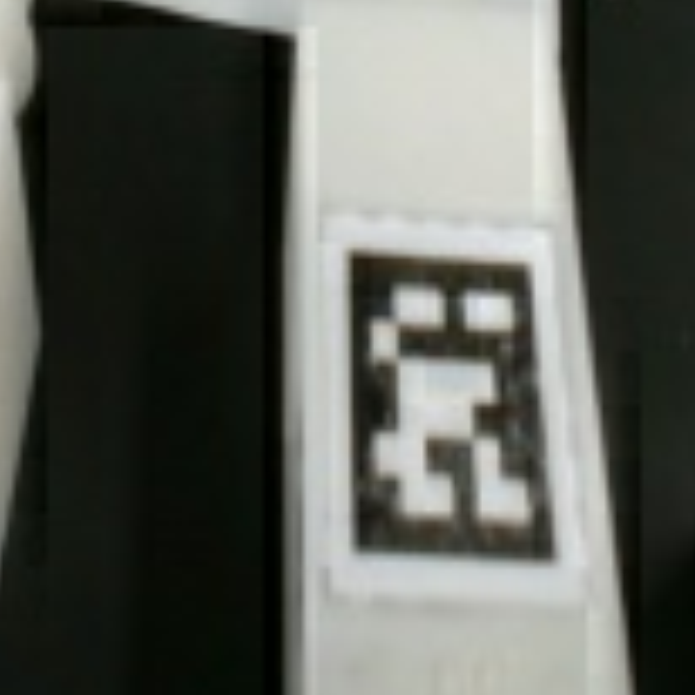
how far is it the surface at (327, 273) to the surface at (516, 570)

About 26 millimetres apart.

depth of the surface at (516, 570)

About 102 millimetres from the camera.

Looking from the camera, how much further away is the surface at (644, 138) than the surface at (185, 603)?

Estimated 30 millimetres.

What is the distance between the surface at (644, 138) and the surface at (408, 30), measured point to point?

53 millimetres

